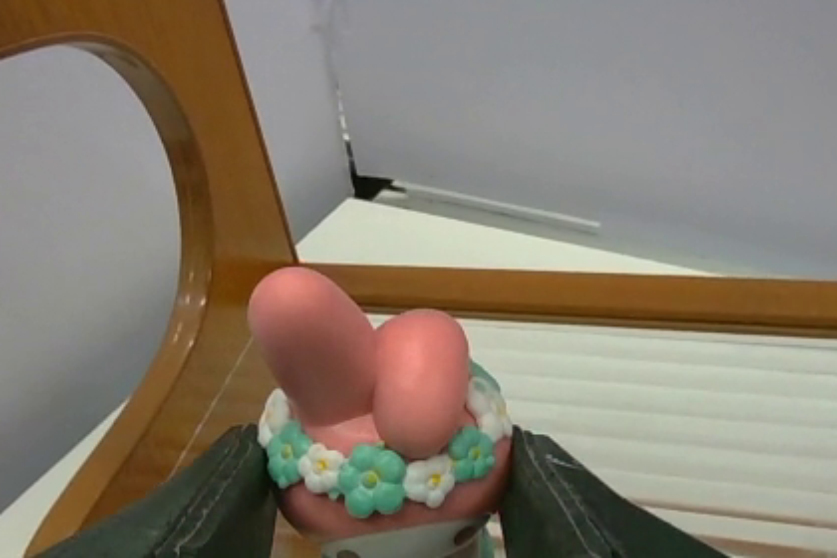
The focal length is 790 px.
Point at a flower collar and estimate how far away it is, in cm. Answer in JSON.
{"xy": [371, 481], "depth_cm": 11.8}
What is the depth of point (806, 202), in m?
0.468
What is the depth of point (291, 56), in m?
0.568
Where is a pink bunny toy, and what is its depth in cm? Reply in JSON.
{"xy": [385, 431], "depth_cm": 11.9}
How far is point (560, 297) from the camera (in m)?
0.236
